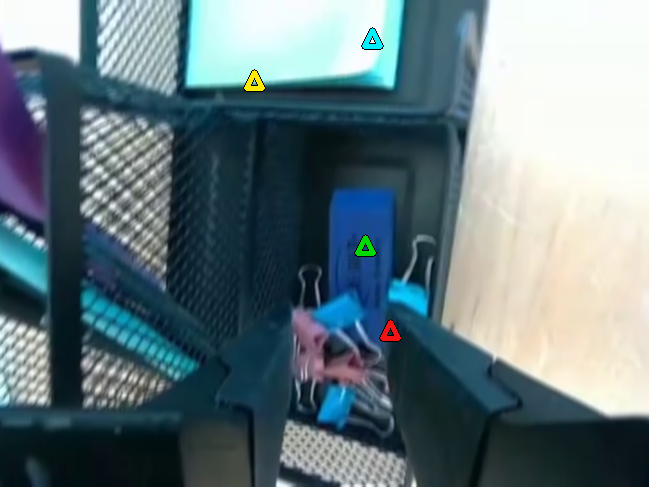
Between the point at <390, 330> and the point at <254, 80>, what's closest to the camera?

point at <390, 330>

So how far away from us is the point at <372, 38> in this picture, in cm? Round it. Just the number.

13

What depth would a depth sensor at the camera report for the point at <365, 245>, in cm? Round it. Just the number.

15

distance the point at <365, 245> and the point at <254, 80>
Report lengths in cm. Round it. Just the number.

7

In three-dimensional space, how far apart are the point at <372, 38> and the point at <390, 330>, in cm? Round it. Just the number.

9

